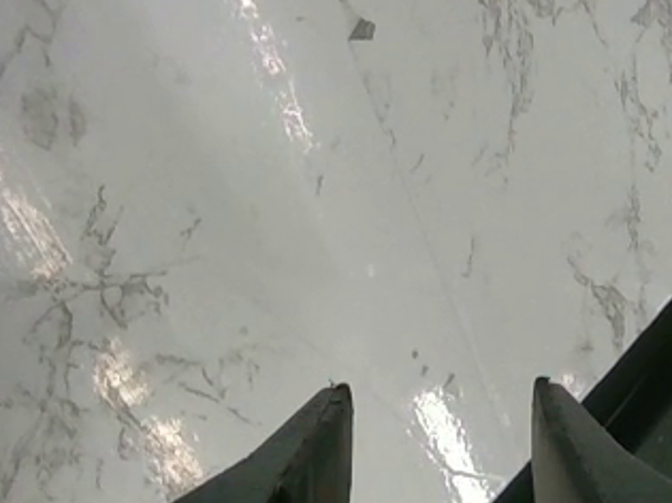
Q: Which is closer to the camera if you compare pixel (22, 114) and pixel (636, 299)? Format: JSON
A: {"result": "pixel (22, 114)"}
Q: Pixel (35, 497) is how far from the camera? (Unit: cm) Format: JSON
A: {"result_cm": 18.1}
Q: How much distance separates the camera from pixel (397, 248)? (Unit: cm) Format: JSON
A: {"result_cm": 23.9}
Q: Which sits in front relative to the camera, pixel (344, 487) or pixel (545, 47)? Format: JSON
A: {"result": "pixel (344, 487)"}
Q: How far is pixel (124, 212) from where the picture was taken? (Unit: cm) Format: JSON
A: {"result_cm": 19.0}
